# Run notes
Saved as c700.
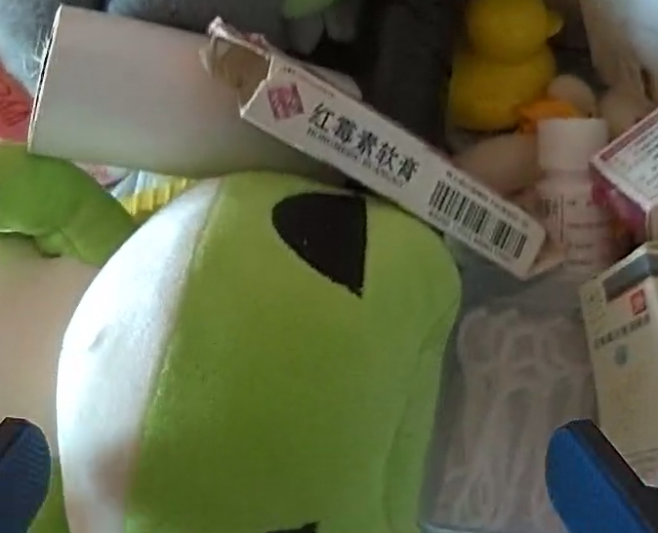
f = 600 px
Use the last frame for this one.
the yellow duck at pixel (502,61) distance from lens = 19.4cm
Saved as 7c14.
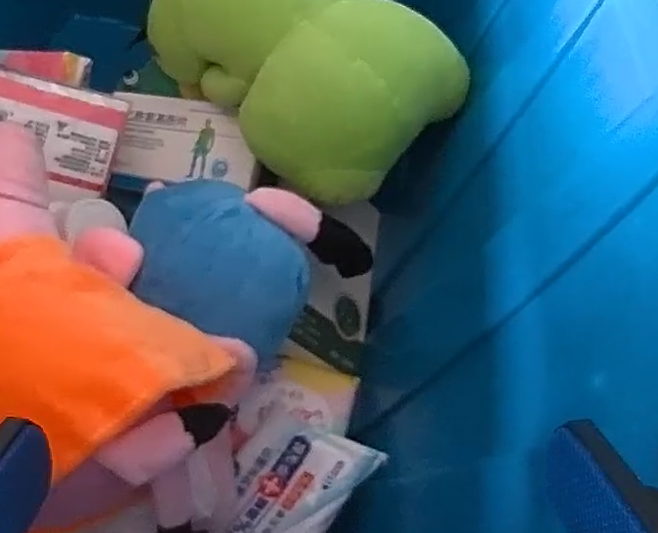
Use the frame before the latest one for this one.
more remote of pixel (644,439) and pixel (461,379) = pixel (461,379)
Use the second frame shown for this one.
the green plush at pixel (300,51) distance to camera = 31.7cm
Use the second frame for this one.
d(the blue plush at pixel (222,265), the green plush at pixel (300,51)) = 13.0cm
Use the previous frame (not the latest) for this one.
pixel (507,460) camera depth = 16.7cm
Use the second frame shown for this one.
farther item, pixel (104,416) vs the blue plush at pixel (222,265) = the blue plush at pixel (222,265)
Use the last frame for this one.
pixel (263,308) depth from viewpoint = 28.0cm
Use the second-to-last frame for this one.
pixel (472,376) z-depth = 18.3cm
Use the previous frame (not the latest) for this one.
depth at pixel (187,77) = 13.8cm
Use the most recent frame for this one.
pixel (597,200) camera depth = 19.6cm
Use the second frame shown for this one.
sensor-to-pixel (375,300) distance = 40.1cm
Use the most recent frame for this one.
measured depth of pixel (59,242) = 23.8cm
